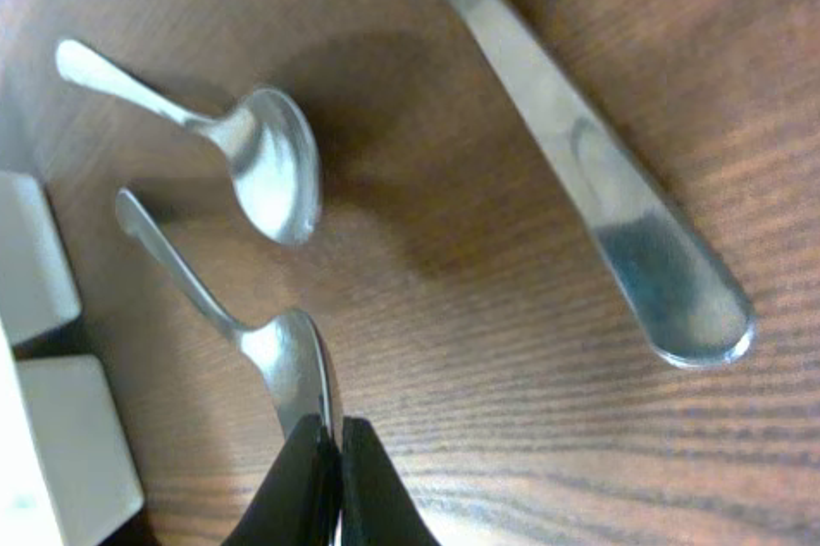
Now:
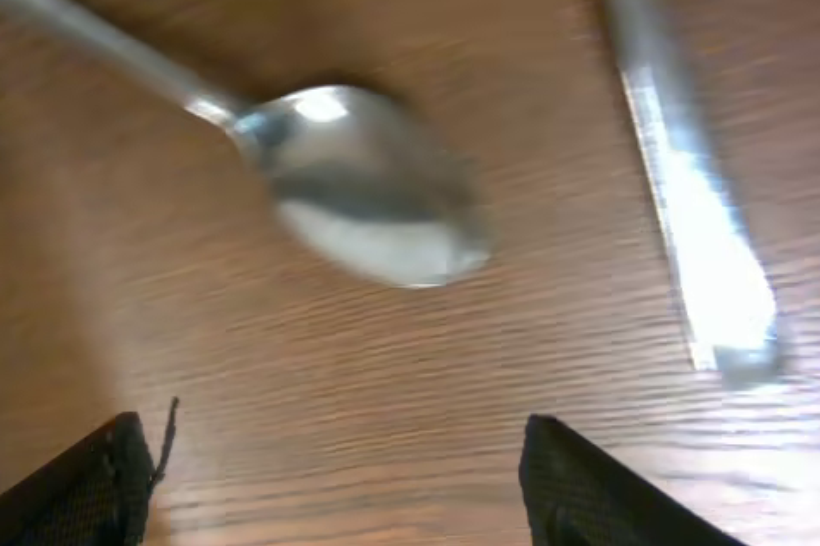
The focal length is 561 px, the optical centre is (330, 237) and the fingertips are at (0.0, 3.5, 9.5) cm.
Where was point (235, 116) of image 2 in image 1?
[212, 130]
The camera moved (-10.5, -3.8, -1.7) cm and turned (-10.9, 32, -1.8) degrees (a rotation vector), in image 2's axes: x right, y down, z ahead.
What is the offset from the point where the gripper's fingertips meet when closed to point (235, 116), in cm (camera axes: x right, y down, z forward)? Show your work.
In image 1: (212, 130)
Lens distortion: small
Corrected for the turn = (212, 130) rotated by (10.9, -32, 1.8) degrees = (-231, -66)
Disparity in x = -231 - 235 = -466 px
Pixels from centre = -231 - 330 = -561 px
Depth = (focal length × move right - pixels from centre × move ahead) / disparity = (561 × (-10.5) - (-561) × (-1.7)) / (-466) = (-5890.5 - 953.7) / (-466) = -6844.2 / (-466) = 14.7 cm
Right of the camera = (x - centre x) × depth / focal length = (235 - 330) × 14.7 / 561 = -2.5 cm
Down from the camera = (y - centre y) × depth / focal length = (116 - 237) × 14.7 / 561 = -3.2 cm
Offset = (right, down, depth) - fingertips = (-2.5, -3.2, 14.7) - (0.0, 3.5, 9.5) = (-2.5, -6.7, 5.2) cm
Is that point where the fingertips would close? no
